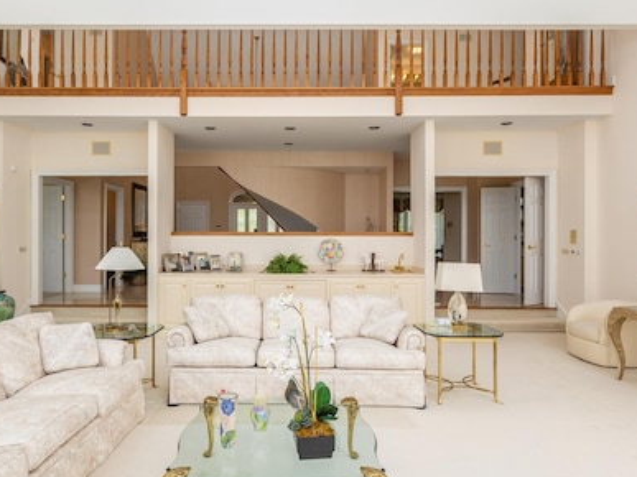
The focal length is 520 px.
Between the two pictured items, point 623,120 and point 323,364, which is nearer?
point 323,364

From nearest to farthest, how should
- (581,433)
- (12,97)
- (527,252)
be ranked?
(581,433) < (12,97) < (527,252)

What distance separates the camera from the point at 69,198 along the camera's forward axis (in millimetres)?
9436

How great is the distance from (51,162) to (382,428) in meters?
6.14

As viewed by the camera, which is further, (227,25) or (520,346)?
(520,346)

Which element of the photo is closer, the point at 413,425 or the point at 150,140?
the point at 413,425

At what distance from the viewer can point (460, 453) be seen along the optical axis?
318cm

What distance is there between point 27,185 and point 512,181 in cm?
814

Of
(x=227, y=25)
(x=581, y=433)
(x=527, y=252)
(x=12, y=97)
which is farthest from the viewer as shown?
(x=527, y=252)

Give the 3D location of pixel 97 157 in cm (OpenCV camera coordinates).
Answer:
(-318, -117, 730)

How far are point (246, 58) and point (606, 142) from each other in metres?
6.24

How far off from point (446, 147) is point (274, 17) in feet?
11.4

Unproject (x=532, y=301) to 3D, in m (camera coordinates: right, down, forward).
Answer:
(3.26, 0.98, 8.06)

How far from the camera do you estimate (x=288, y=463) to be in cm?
220

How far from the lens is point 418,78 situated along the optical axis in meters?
9.12

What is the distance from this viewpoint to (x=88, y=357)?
3.45 metres

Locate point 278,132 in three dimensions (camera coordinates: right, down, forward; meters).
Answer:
(-0.58, -1.52, 7.45)

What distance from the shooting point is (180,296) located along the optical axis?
6645mm

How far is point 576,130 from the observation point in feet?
23.0

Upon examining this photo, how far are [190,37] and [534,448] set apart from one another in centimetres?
885

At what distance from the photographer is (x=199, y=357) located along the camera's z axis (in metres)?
3.96

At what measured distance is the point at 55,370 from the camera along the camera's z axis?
3.36m

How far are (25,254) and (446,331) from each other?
5.98m
